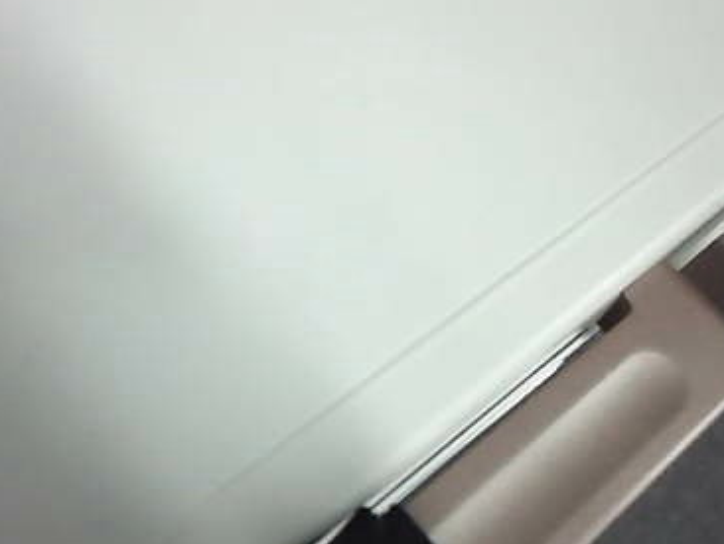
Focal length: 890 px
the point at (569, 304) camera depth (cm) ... 12.8
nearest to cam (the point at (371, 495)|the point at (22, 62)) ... point at (371, 495)
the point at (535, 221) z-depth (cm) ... 13.4
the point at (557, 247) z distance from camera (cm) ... 13.2
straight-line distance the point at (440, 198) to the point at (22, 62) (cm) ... 6.5
